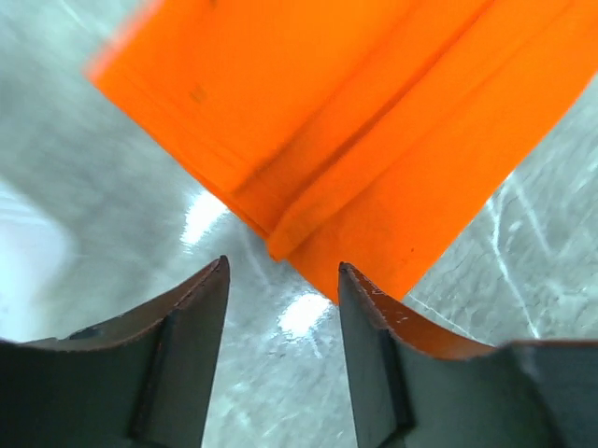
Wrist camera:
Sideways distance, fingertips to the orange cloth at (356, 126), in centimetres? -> Estimate: 3.8 cm right.
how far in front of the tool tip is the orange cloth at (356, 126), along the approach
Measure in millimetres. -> Approx. 97 mm.
